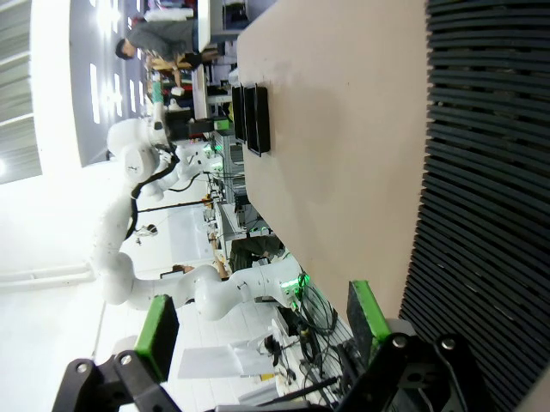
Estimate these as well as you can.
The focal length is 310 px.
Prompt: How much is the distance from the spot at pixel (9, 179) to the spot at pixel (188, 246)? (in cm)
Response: 307 cm

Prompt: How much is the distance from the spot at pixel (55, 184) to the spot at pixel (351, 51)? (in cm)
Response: 436 cm

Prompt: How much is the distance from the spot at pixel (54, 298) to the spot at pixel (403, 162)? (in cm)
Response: 456 cm

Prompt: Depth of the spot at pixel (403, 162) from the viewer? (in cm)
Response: 32 cm

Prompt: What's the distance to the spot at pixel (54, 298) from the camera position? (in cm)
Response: 338 cm

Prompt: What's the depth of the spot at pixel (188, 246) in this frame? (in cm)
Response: 278 cm

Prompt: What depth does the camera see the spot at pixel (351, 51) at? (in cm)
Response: 37 cm

